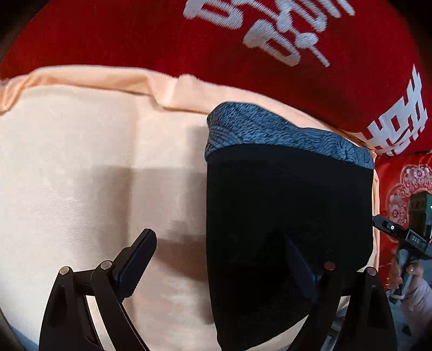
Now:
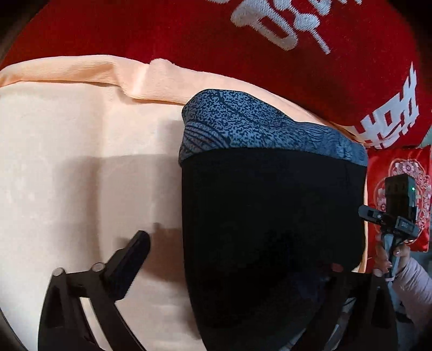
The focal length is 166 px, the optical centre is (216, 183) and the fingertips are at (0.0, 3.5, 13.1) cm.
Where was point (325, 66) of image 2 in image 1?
[326, 77]
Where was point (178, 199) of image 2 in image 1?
[201, 198]
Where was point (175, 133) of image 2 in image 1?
[201, 138]
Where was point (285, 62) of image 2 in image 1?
[292, 76]
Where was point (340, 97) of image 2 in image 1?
[344, 105]
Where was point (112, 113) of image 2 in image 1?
[145, 120]
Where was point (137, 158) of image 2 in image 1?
[167, 163]
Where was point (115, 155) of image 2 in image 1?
[147, 160]
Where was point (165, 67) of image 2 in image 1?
[191, 82]
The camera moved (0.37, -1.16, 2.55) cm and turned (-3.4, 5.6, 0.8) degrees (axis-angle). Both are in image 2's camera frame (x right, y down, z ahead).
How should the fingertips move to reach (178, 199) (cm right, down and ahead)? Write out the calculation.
Same point in image 1: (201, 198)
Lens distortion: too large to triangulate
Depth by eye ~ 14.1 cm
Right of the camera = (x - centre x) * depth / focal length = (178 - 216) * 14.1 / 166 = -3.2 cm
Down from the camera = (y - centre y) * depth / focal length = (199 - 183) * 14.1 / 166 = 1.4 cm
From the fingertips = (right, down, depth) - fingertips = (-3.2, 1.4, 14.1) - (0.0, 3.5, 13.1) = (-3.2, -2.1, 1.0) cm
If I closed now, would that point be between the fingertips? no
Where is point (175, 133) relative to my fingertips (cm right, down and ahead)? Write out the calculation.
Same point in image 1: (201, 138)
Lens distortion: small
Corrected for the turn = (201, 138) rotated by (3.4, -5.6, -0.8) degrees = (183, 127)
Parallax in x = 183 - 175 = 8 px, too small to triangulate
Depth by eye ~ 14.6 cm
Right of the camera ~ -3.8 cm
Down from the camera ~ -4.7 cm
From the fingertips = (right, down, depth) - fingertips = (-3.8, -4.7, 14.6) - (0.0, 3.5, 13.1) = (-3.8, -8.2, 1.5) cm
If I closed now, would that point be between the fingertips? no
